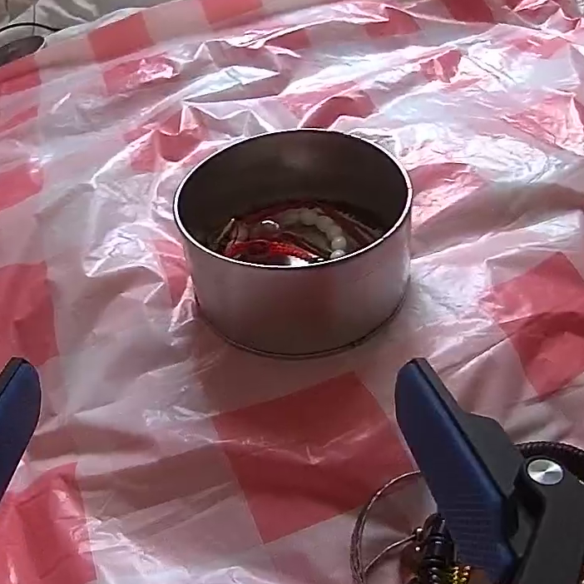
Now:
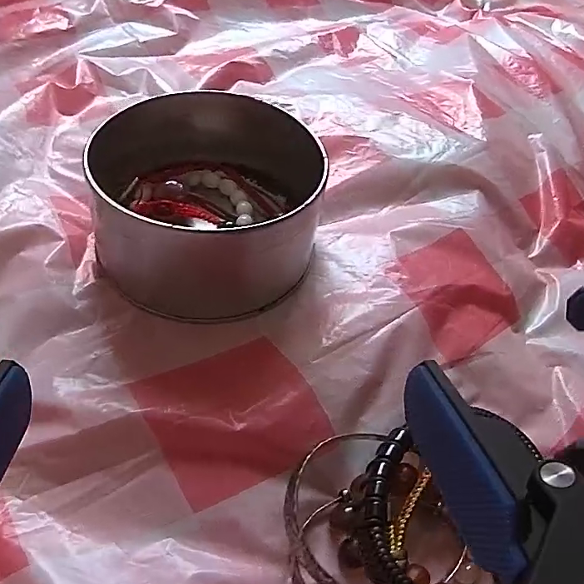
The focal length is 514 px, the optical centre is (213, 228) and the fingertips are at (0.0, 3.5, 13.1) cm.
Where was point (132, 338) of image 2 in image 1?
[222, 373]
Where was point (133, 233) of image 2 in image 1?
[219, 272]
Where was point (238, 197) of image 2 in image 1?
[334, 233]
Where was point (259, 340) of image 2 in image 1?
[347, 375]
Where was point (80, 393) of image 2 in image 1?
[165, 424]
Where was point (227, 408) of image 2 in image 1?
[306, 442]
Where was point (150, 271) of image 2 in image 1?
[236, 308]
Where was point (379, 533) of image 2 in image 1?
[437, 575]
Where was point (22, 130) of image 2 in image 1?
[127, 177]
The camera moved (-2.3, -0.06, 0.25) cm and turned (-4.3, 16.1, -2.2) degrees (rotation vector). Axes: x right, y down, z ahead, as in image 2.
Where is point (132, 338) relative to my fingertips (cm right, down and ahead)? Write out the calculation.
In image 1: (222, 373)
Lens distortion: small
With the camera's turn undone = (222, 373) rotated by (4.3, -16.1, 2.2) degrees = (70, 334)
Shift in x = 70 - 132 = -62 px
Pixels from centre = 70 - 213 = -143 px
Depth = (focal length * move right - pixels from centre * move ahead) / shift = (514 * (-2.3) - (-143) * 0.25) / (-62) = (-1182.2 - (-35.75)) / (-62) = -1146.45 / (-62) = 18.5 cm
Right of the camera = (x - centre x) * depth / focal length = (132 - 213) * 18.5 / 514 = -2.9 cm
Down from the camera = (y - centre y) * depth / focal length = (338 - 228) * 18.5 / 514 = 4.0 cm
From the fingertips = (right, down, depth) - fingertips = (-2.9, 4.0, 18.5) - (0.0, 3.5, 13.1) = (-2.9, 0.5, 5.4) cm
Between the fingers? no
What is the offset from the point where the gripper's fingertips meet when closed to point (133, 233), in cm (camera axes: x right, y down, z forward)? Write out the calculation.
In image 1: (219, 272)
Lens distortion: small
With the camera's turn undone = (219, 272) rotated by (4.3, -16.1, 2.2) degrees = (70, 231)
Shift in x = 70 - 133 = -63 px
Pixels from centre = 70 - 213 = -143 px
Depth = (focal length * move right - pixels from centre * move ahead) / shift = (514 * (-2.3) - (-143) * 0.25) / (-63) = (-1182.2 - (-35.75)) / (-63) = -1146.45 / (-63) = 18.2 cm
Right of the camera = (x - centre x) * depth / focal length = (133 - 213) * 18.2 / 514 = -2.8 cm
Down from the camera = (y - centre y) * depth / focal length = (233 - 228) * 18.2 / 514 = 0.2 cm
From the fingertips = (right, down, depth) - fingertips = (-2.8, 0.2, 18.2) - (0.0, 3.5, 13.1) = (-2.8, -3.3, 5.1) cm
Between the fingers? no
